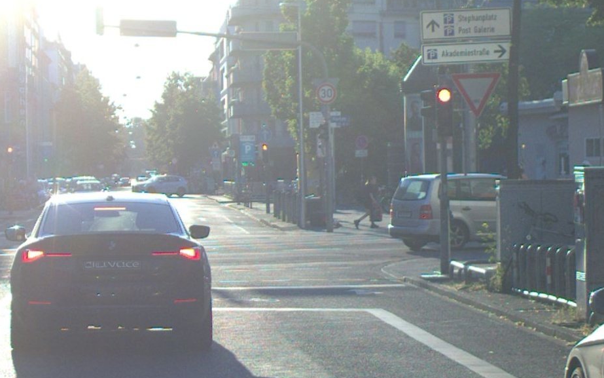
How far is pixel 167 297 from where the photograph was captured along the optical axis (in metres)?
19.8

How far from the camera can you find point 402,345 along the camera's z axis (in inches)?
848

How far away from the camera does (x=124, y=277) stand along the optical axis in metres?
19.8

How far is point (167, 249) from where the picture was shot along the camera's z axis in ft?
65.6

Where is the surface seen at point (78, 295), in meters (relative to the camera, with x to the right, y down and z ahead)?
(-1.97, 0.94, 19.77)

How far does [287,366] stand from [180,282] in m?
1.58

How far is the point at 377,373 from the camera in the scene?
18235 millimetres

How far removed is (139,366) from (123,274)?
134 cm

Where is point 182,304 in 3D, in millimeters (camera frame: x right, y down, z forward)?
(-1061, 1015, 19818)

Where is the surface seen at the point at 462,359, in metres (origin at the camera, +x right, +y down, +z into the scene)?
(1.42, 1.50, 19.94)

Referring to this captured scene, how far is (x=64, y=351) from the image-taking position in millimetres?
20230

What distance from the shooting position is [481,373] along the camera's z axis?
1837 cm

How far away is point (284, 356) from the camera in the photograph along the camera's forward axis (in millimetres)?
19885

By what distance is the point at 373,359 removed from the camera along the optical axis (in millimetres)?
19792
